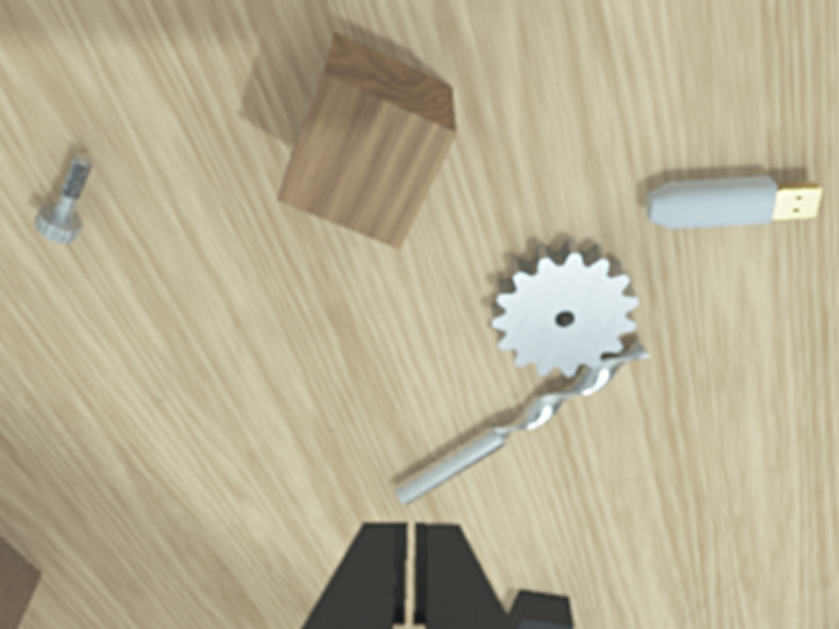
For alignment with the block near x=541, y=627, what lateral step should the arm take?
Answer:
50 mm to the right
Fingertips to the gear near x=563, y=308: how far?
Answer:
145 mm
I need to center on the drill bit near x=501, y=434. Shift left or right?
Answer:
Right
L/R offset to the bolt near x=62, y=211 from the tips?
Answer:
98 mm to the left
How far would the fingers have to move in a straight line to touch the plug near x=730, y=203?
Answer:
155 mm
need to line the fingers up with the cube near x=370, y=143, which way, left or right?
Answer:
Left
